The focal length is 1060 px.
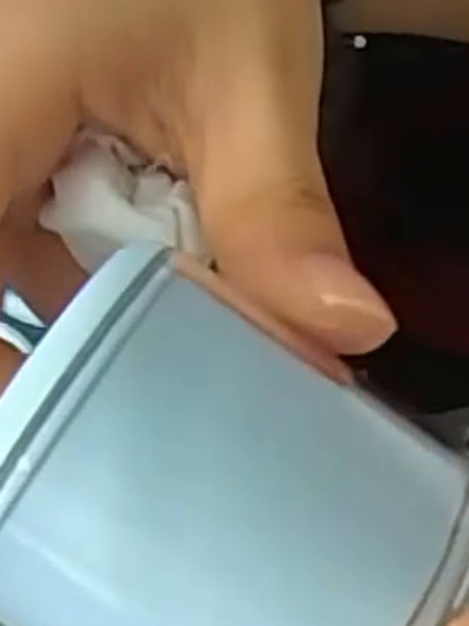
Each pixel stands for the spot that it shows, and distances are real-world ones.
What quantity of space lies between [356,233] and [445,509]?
3.189 feet

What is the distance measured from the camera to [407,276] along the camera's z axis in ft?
3.72

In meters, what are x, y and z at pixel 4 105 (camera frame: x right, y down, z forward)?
(-0.035, -0.031, 0.158)

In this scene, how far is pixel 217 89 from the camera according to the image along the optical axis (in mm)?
175

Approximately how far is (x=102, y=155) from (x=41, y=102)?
20mm

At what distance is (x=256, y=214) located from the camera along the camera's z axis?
0.16 meters

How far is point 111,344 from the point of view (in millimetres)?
122

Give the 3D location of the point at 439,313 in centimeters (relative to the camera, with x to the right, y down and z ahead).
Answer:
(21.7, 0.1, 116.2)

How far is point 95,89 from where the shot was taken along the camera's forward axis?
0.17 m

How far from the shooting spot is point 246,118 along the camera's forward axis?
0.17 m

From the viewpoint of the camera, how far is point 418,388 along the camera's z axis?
117.7 cm

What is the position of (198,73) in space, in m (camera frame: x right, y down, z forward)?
(-0.006, -0.039, 0.175)

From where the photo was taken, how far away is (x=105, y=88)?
16.8 centimetres

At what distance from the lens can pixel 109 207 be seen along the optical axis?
171 millimetres
